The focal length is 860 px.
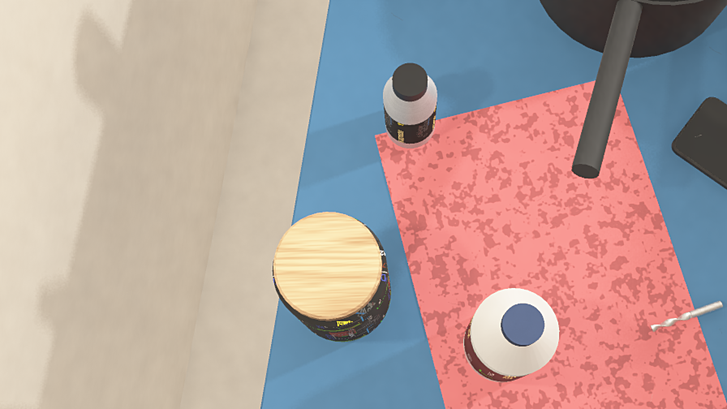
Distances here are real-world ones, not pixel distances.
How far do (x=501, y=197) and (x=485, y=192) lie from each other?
0.015m

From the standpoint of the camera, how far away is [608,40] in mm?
719

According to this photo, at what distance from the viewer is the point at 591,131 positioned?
0.678 meters

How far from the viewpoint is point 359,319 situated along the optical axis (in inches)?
26.11

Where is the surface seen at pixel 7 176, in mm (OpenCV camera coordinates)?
(-366, -29, 885)

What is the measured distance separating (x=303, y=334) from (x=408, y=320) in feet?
0.320

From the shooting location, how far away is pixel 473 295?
2.585 feet

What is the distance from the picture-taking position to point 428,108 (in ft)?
2.449

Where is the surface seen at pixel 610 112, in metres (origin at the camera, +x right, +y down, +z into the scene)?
(0.197, -0.073, 0.685)

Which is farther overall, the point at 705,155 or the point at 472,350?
the point at 705,155

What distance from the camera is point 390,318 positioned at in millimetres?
788

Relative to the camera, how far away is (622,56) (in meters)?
0.706

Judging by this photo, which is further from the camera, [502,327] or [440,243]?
[440,243]

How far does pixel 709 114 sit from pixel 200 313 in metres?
1.129

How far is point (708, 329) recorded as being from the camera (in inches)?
30.32

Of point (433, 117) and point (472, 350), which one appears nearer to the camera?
point (472, 350)

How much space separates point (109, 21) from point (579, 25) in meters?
0.597
